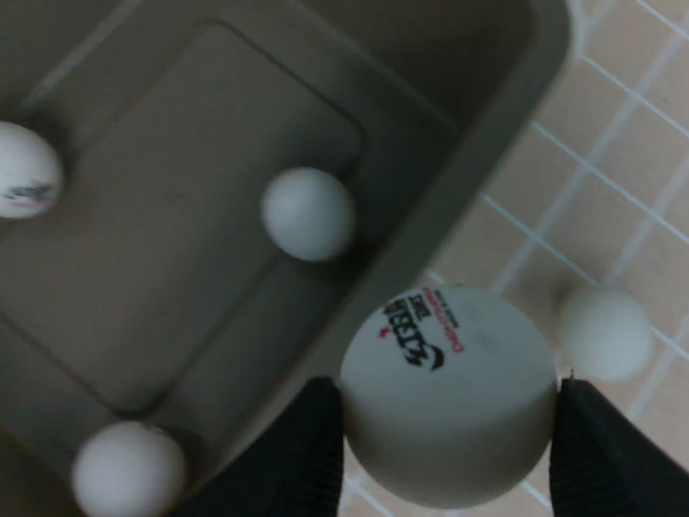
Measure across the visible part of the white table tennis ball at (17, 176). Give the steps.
Actual span ≈ 3.7 cm
Endpoints: (17, 126), (17, 217)
Span in pixels = 217 - 126 = 91 px
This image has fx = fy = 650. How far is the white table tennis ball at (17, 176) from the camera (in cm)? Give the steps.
Depth = focal length × actual span / span in pixels = 650 × 3.7 / 91 = 26.4 cm
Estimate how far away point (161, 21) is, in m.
0.321
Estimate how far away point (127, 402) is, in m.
0.276
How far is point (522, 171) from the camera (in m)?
0.326
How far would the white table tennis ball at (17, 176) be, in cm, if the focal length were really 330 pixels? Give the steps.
Depth = focal length × actual span / span in pixels = 330 × 3.7 / 91 = 13.4 cm
